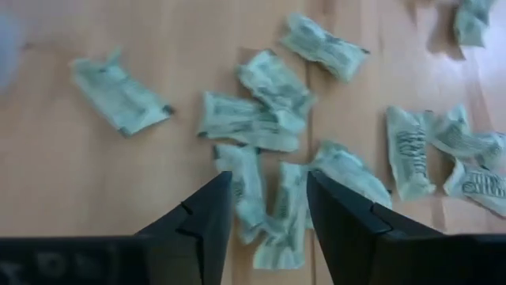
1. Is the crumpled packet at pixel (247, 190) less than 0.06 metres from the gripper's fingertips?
Yes
